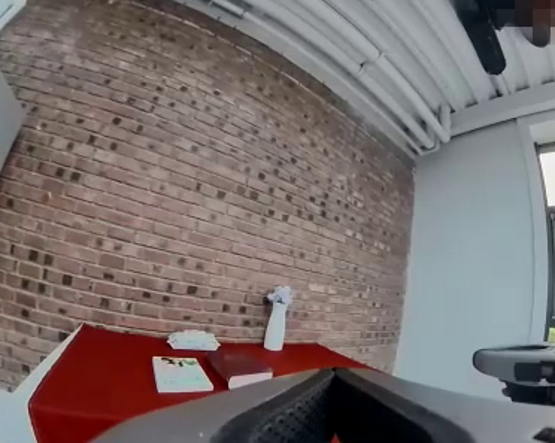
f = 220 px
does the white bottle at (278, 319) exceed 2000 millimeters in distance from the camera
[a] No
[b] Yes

a

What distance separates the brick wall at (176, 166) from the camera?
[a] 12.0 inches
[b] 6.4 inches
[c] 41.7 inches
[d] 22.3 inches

c

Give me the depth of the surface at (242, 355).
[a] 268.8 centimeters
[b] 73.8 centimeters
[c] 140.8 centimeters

b

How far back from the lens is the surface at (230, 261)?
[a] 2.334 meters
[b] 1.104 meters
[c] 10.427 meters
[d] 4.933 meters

b

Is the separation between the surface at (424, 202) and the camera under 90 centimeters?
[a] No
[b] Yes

a

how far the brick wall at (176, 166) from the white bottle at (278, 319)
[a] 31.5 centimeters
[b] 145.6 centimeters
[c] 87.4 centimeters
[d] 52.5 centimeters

c

